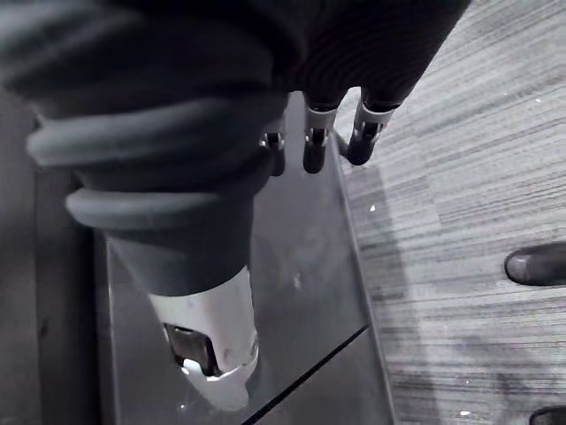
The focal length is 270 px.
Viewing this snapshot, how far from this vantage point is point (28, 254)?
11.1cm

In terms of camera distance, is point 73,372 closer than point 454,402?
Yes

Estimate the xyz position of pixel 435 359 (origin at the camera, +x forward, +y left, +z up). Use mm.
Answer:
(570, -343, -293)

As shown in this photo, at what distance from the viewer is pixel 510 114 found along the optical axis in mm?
527

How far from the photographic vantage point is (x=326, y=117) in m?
0.14

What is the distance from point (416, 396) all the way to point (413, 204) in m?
0.42

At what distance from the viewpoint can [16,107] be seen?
122mm

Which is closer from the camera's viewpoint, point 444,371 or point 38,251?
point 38,251

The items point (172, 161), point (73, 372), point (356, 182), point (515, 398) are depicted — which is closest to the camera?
point (172, 161)

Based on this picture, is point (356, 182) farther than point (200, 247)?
Yes

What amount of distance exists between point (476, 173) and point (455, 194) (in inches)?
2.12

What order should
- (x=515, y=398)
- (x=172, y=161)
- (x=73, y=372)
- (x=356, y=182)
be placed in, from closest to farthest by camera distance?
(x=172, y=161) < (x=73, y=372) < (x=515, y=398) < (x=356, y=182)

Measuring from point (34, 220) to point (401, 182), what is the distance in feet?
2.21

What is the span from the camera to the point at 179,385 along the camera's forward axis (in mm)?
149

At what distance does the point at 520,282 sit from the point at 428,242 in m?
0.17

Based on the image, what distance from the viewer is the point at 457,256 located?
0.56 meters

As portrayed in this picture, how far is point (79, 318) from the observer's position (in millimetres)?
121

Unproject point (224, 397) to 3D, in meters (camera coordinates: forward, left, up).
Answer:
(0.086, 0.017, -0.056)

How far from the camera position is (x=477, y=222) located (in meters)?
0.55

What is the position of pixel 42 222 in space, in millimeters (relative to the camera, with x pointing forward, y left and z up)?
(118, 104, 0)

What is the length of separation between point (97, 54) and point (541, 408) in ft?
2.44

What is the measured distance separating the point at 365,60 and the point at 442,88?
2.275 ft

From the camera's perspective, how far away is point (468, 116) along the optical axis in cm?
57.0
